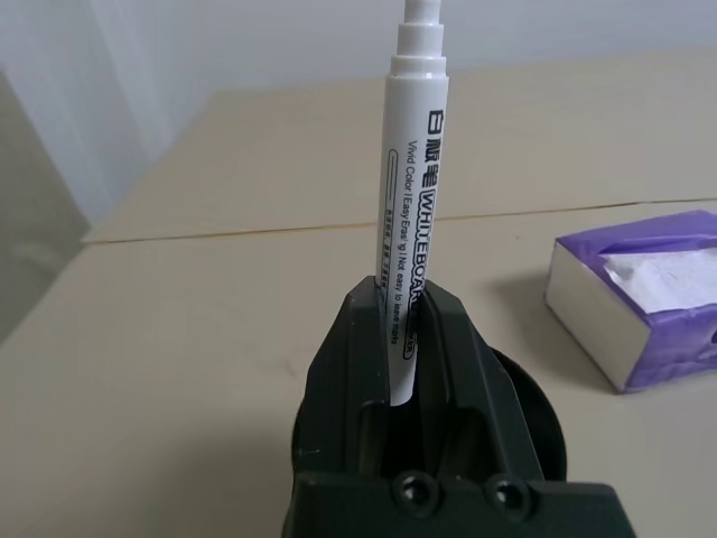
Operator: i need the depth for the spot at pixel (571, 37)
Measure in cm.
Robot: 86cm
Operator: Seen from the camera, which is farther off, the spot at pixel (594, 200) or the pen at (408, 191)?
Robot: the spot at pixel (594, 200)
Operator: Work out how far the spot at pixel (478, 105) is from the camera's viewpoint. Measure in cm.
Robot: 69cm
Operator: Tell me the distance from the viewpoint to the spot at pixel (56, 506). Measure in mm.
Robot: 258mm
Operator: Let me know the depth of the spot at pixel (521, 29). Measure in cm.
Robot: 85cm
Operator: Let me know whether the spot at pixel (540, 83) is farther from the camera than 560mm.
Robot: yep
